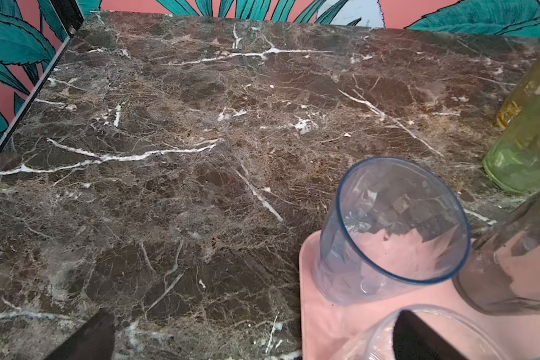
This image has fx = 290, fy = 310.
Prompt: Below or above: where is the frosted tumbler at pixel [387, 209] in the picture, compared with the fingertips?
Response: above

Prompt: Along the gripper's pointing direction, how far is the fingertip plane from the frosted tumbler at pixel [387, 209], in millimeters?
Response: 127 millimeters

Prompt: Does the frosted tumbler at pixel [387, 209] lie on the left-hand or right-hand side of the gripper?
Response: right

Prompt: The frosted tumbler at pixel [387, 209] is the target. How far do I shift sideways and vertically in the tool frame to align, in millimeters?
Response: right 112 millimeters and down 47 millimeters

